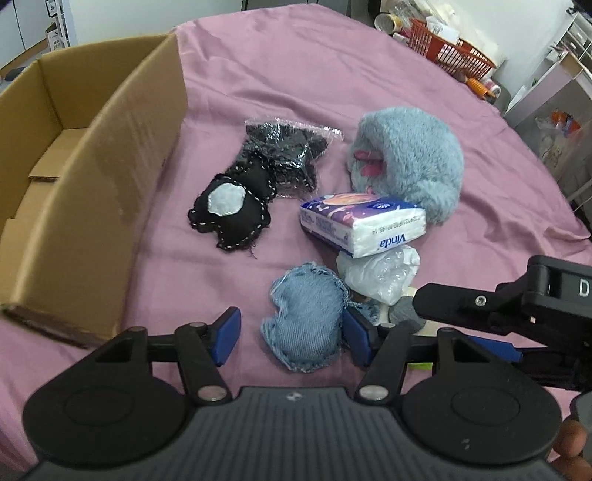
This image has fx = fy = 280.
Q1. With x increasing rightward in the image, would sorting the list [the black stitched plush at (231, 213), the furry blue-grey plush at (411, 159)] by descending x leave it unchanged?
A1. No.

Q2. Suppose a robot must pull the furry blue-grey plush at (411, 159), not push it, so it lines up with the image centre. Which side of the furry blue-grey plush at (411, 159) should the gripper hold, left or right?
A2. Left.

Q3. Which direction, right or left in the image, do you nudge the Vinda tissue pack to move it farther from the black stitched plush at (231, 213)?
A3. Right.

